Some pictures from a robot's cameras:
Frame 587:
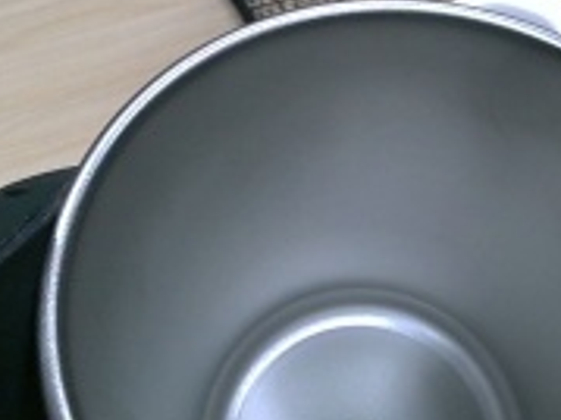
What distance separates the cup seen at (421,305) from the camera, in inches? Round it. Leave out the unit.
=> 4
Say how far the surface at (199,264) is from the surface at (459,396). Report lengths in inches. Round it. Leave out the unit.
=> 2
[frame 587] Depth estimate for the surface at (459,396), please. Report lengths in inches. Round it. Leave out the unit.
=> 4
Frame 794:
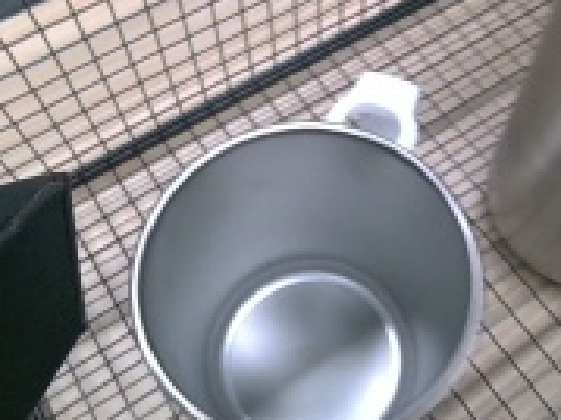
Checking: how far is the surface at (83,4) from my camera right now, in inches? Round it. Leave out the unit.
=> 14
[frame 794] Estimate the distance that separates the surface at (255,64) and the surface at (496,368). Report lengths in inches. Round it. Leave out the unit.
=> 7
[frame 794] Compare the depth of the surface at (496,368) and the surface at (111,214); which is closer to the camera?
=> surface at (496,368)
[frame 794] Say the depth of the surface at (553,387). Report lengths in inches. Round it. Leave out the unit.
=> 10
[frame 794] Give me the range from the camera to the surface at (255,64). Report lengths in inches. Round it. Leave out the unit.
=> 13
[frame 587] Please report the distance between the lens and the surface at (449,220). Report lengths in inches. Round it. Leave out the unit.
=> 4
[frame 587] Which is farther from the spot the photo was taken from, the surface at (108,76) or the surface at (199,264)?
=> surface at (108,76)
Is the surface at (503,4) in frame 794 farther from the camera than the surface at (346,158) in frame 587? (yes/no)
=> Yes.
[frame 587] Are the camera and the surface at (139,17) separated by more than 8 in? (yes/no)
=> Yes.
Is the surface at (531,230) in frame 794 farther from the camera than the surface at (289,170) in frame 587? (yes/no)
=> Yes.
